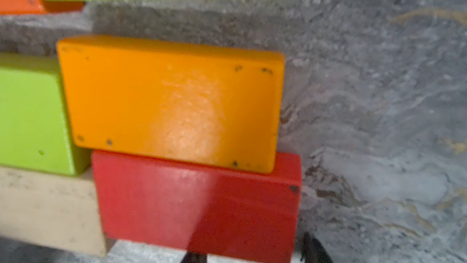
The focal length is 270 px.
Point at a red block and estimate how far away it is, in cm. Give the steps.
Position in the image: (187, 206)
Endpoints: (98, 197), (298, 210)
Size in pixels = sqrt((298 - 98)^2 + (210 - 197)^2) = 200 px
Physical size ≈ 5.8 cm
Depth = focal length * physical size / size in pixels = 270 * 5.8 / 200 = 7.8 cm
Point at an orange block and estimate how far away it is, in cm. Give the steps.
Position in the image: (161, 99)
Endpoints: (65, 92), (279, 113)
Size in pixels = sqrt((279 - 65)^2 + (113 - 92)^2) = 215 px
Physical size ≈ 5.6 cm
Depth = focal length * physical size / size in pixels = 270 * 5.6 / 215 = 7.0 cm
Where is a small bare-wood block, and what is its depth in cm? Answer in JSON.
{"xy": [30, 206], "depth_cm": 8.6}
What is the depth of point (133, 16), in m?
0.08
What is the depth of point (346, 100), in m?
0.08
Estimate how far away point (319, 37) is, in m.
0.07
